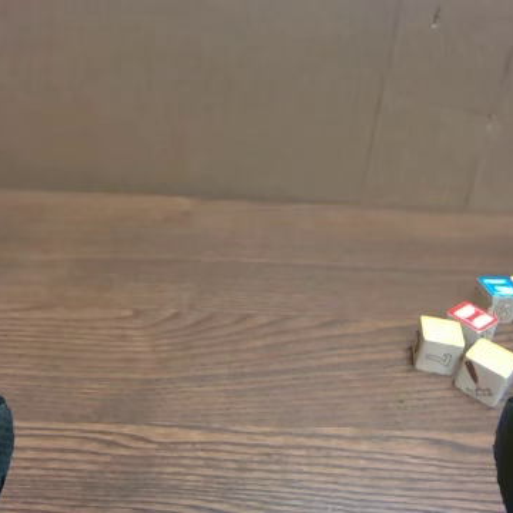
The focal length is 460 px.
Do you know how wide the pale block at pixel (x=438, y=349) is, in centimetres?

3 centimetres

